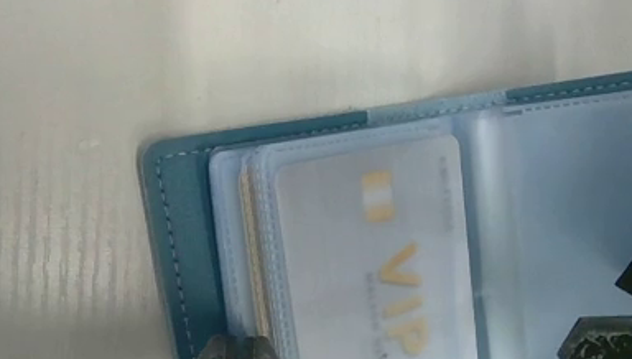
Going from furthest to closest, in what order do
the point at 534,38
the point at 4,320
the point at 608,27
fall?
the point at 608,27, the point at 534,38, the point at 4,320

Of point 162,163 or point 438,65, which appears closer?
point 162,163

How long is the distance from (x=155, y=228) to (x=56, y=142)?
2.6 cm

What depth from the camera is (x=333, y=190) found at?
0.157 meters

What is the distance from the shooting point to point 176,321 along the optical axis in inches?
5.72

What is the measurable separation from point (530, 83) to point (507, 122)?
1.41 inches

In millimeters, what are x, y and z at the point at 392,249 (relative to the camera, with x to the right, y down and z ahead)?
(17, 16, 166)

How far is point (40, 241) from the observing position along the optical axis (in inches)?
5.10

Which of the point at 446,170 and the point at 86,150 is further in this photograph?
the point at 446,170

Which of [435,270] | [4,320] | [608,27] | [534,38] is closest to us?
[4,320]

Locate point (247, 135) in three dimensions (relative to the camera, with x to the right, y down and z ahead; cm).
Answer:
(-1.5, -0.9, 15.7)

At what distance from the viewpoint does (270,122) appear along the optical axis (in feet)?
0.529

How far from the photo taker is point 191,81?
0.150m

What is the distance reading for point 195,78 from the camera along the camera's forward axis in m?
0.151

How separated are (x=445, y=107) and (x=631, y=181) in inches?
1.87

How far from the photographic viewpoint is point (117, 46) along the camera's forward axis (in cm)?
14.0

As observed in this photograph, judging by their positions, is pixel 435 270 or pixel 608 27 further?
pixel 608 27

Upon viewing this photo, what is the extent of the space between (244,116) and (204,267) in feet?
0.113

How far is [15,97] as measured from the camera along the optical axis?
0.128 m

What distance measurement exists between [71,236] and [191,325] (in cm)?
3.1

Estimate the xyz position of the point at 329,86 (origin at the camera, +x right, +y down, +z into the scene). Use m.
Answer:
(0.003, -0.021, 0.171)

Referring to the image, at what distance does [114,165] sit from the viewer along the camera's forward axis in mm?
139

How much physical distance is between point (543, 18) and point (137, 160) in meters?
0.134
